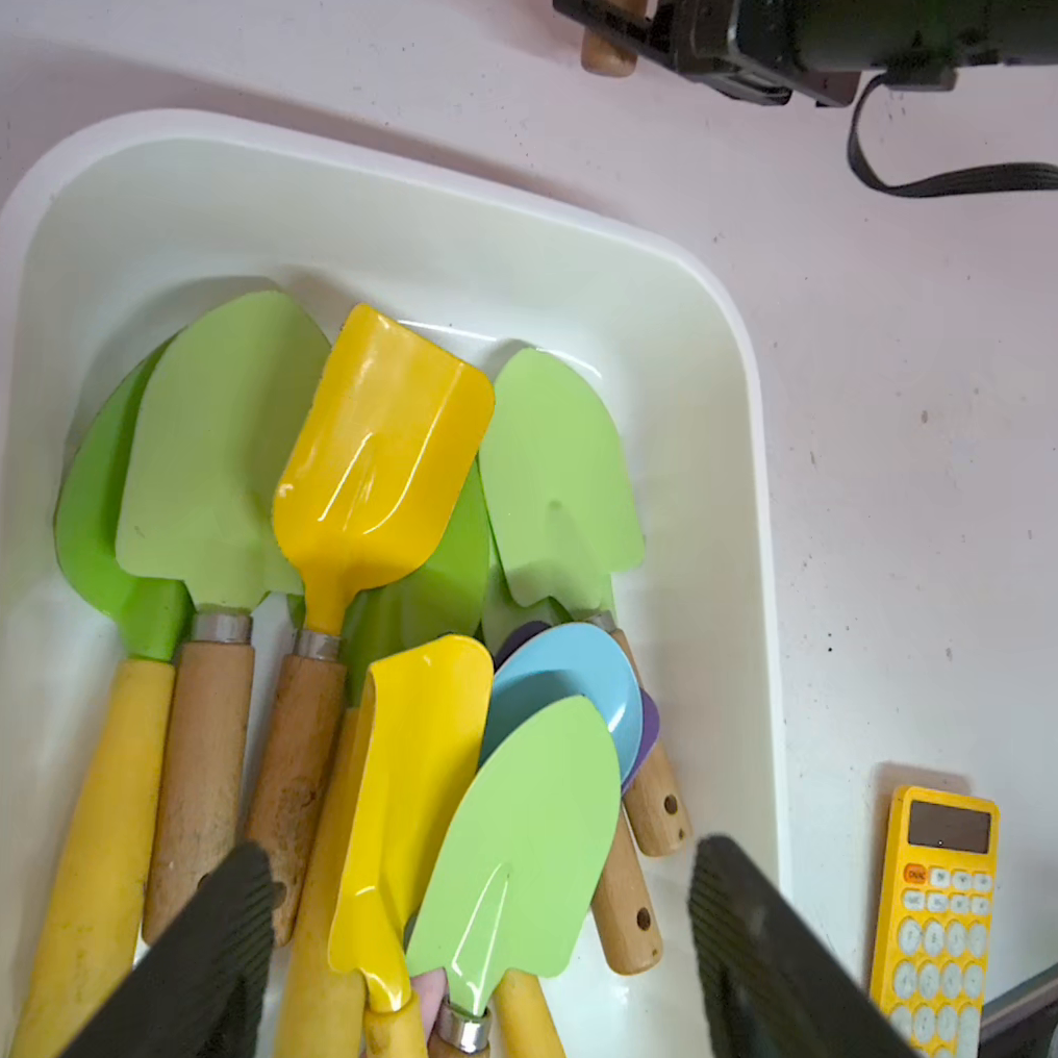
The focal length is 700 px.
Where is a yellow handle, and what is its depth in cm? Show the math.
Location: (85, 950)
Edge pixels: (57, 871), (141, 893)
Size in pixels = sqrt((141 - 57)^2 + (893 - 871)^2) = 87 px
Actual size ≈ 2.2 cm
Distance = focal length * actual size / size in pixels = 700 * 2.2 / 87 = 17.7 cm
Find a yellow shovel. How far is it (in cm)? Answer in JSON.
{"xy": [426, 702], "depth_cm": 21.5}
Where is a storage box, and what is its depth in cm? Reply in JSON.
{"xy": [169, 203], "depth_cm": 20.0}
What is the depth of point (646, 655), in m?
0.298
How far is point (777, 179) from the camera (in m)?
0.390
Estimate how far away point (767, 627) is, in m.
0.254
